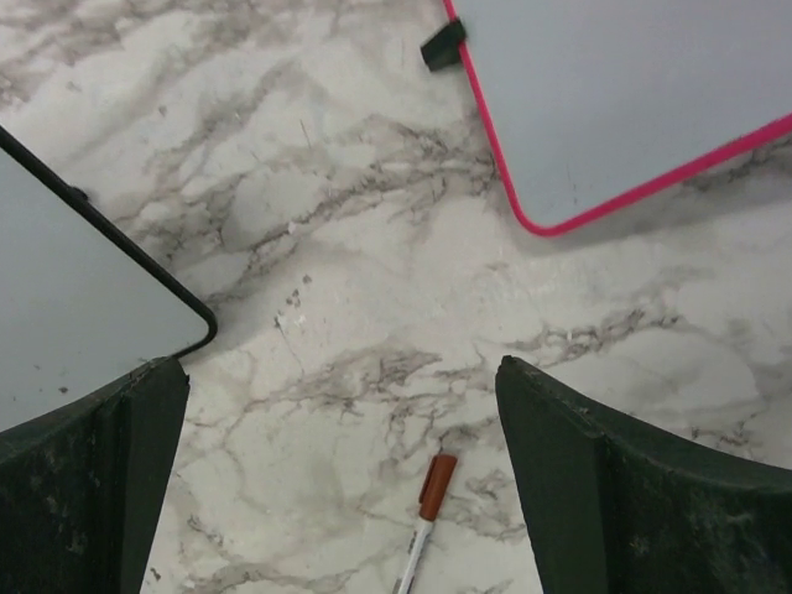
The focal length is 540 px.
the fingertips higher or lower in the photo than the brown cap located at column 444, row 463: Higher
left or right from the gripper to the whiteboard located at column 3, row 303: Left
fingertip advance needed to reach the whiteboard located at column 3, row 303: 100 millimetres
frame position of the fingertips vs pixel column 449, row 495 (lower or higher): Higher
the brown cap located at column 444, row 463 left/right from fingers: Right by 58 millimetres
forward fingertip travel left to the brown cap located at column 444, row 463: 53 millimetres
